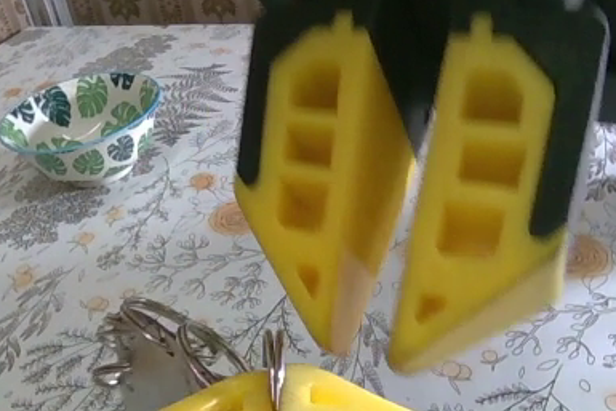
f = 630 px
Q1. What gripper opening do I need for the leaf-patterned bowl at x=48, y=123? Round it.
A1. A grasp on the leaf-patterned bowl at x=48, y=123 requires a jaw opening of about 4 in.

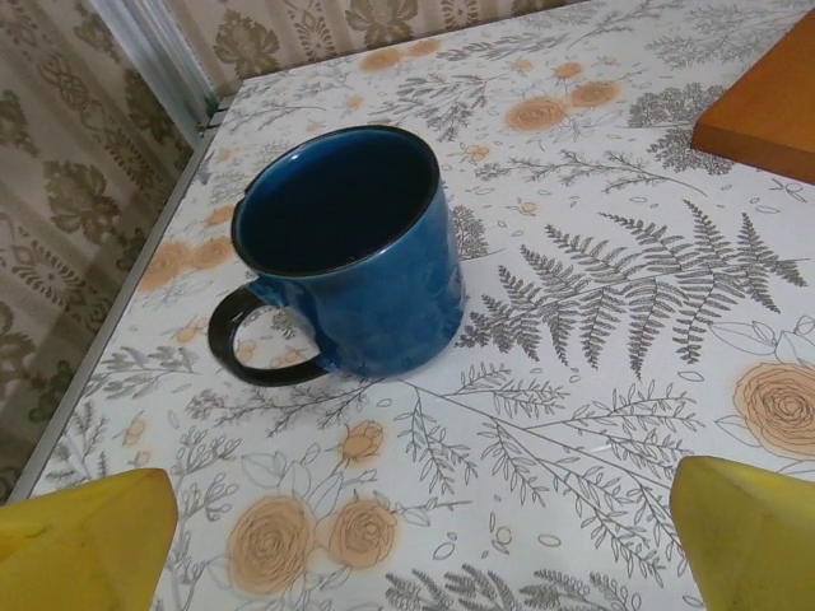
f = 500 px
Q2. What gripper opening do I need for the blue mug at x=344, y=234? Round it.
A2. A grasp on the blue mug at x=344, y=234 requires a jaw opening of about 3 in.

